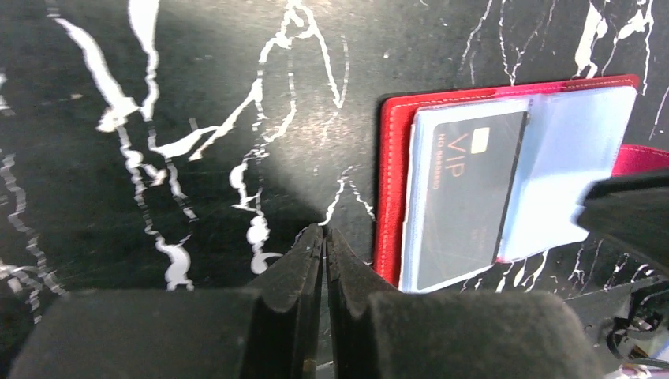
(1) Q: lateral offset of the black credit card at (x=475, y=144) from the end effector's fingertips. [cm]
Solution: right by 6.7
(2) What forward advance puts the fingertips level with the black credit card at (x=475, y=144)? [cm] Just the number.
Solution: 2.9
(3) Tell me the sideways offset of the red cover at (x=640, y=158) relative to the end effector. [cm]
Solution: right by 19.1
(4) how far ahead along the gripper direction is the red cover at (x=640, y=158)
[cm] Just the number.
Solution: 6.5
